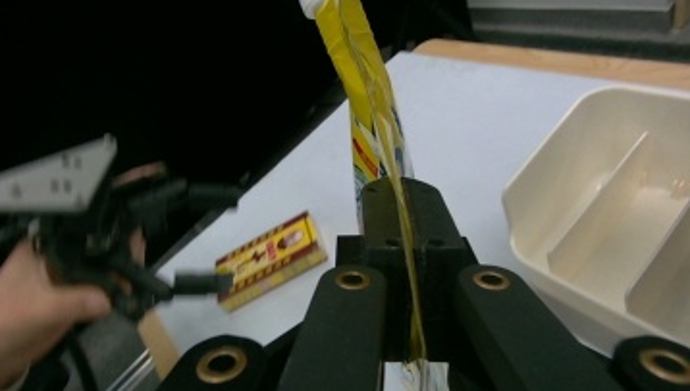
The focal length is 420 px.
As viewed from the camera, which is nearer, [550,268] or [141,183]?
[550,268]

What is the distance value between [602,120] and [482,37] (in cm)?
150.0

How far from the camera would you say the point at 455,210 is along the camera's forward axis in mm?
400

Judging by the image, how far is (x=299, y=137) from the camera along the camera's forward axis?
1.71 meters

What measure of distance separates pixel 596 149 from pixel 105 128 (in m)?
1.25

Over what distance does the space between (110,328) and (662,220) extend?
5.440 feet

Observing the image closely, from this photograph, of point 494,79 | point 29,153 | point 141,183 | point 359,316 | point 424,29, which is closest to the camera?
point 359,316

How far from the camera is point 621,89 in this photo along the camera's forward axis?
0.29 metres

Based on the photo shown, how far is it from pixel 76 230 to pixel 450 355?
0.29 meters

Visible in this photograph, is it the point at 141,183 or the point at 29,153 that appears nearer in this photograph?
the point at 141,183

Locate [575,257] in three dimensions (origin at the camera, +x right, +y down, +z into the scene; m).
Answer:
(0.164, 0.044, 0.293)

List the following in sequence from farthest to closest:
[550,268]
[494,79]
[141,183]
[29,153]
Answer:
1. [29,153]
2. [494,79]
3. [141,183]
4. [550,268]

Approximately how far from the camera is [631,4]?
4.142ft

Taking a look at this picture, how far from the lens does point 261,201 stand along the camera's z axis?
1.802 feet

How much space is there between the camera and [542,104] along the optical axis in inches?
17.36

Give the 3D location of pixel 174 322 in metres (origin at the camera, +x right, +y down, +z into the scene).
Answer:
(-0.189, 0.141, 0.472)

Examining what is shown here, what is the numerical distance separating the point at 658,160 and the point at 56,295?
0.44 meters

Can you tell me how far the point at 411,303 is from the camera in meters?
0.08

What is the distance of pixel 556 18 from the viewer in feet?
4.76

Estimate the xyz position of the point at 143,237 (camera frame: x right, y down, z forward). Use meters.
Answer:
(-0.164, 0.034, 0.345)

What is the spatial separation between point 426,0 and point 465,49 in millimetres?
985

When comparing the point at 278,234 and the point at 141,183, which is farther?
the point at 278,234

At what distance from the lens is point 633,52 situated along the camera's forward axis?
1261mm
